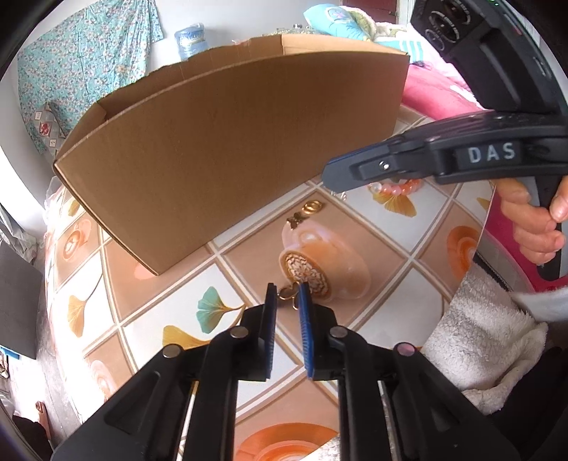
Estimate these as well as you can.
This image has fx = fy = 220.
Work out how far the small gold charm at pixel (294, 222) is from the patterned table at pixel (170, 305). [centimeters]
11
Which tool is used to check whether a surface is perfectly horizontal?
A spirit level
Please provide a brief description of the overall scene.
A tiled surface decorated with leaf and circular motifs holds a large brown cardboard box and several small ornamental items. Black gripper jaws extend from the bottom of the view towards a small shiny item, while a hand holds another black gripping device at the right. Fabrics and a plastic bottle are visible in the background.
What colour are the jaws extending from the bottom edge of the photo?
Black
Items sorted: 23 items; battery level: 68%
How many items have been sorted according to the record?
The record states that 23 items have been sorted.
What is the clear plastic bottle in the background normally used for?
Holding liquids
